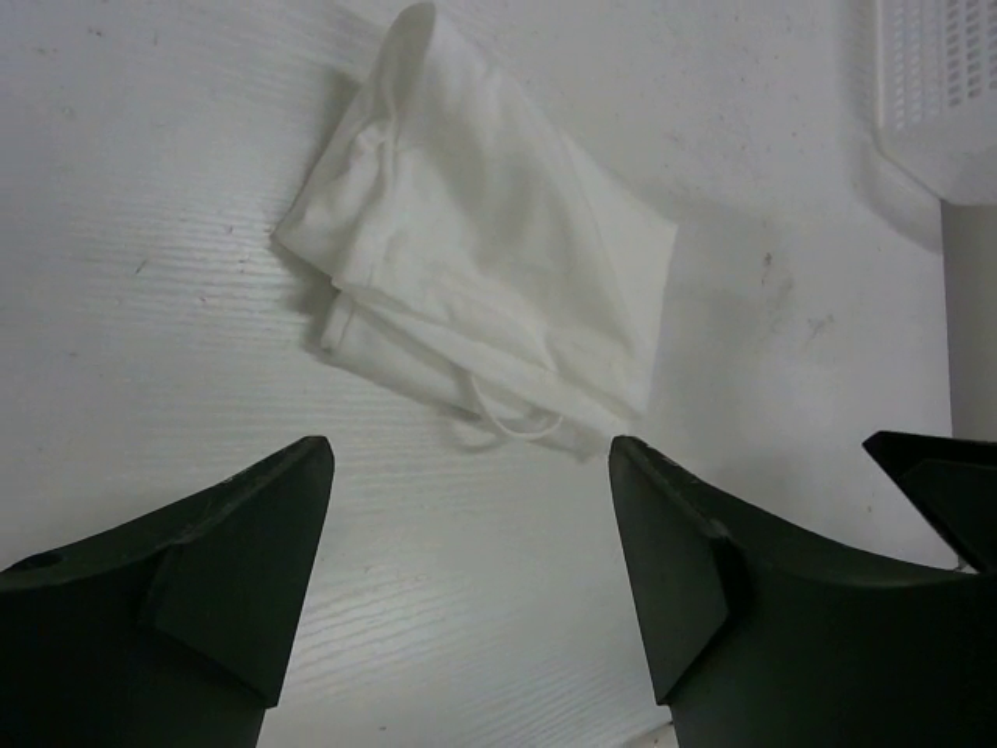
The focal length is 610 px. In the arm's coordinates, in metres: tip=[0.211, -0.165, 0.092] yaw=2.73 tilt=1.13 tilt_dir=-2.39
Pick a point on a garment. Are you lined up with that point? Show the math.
Garment: at (479, 242)
Spot straight below the gripper: (326, 448)
Offset right in the image ~ 0.051 m
Offset up in the image ~ 0.078 m
Image right, in the arm's axes = (cos(yaw), sin(yaw)) = (cos(2.73), sin(2.73)) = (-0.916, 0.400)
Image up, in the arm's axes = (-sin(yaw), cos(yaw)) = (-0.400, -0.916)
Move = offset right * image right + offset up * image up = 0.051 * (-0.916, 0.400) + 0.078 * (-0.400, -0.916) = (-0.078, -0.051) m
Target = tip + move = (0.211, -0.165) + (-0.078, -0.051) = (0.133, -0.216) m
Distance to move = sqrt((-0.078)**2 + (-0.051)**2) = 0.093 m
Lined up (within 0.02 m)? 0.093 >= 0.02, so no
